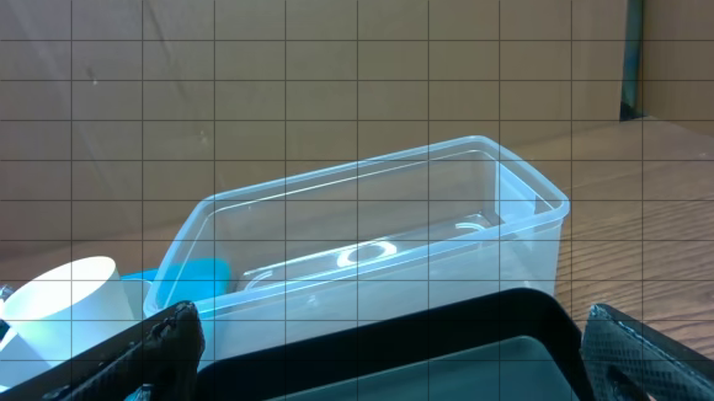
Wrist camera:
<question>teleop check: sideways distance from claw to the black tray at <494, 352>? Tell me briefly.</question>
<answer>About 7.8 cm to the right, I think.</answer>
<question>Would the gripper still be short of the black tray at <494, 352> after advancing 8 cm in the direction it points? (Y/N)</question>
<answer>Y</answer>
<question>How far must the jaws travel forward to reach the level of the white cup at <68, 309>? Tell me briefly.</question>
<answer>About 15.1 cm, forward only.</answer>
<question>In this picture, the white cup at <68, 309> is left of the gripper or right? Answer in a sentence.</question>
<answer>It's left for the white cup at <68, 309>.</answer>
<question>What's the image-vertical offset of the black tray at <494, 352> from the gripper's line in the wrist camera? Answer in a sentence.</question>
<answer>That's 17.4 cm down, gripper frame.</answer>
